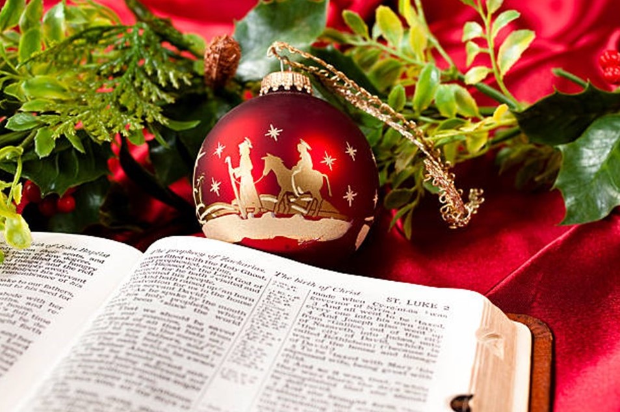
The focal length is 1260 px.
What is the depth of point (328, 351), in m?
0.413
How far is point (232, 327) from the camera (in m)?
0.420
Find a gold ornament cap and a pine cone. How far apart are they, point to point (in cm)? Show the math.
Gold ornament cap: at (285, 82), depth ~ 47.5 cm
Pine cone: at (221, 60), depth ~ 51.4 cm
Offset in the image plane ~ 3.0 cm
Depth offset = 51.4 - 47.5 = 3.9 cm
Straight-line distance = sqrt(offset in the image plane**2 + depth offset**2) = sqrt(3.0**2 + 3.9**2) = 4.9 cm
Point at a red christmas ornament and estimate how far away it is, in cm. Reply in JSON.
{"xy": [287, 176], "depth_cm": 44.5}
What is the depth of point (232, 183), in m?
0.449
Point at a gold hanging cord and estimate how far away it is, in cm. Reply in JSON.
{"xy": [398, 123], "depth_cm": 49.3}
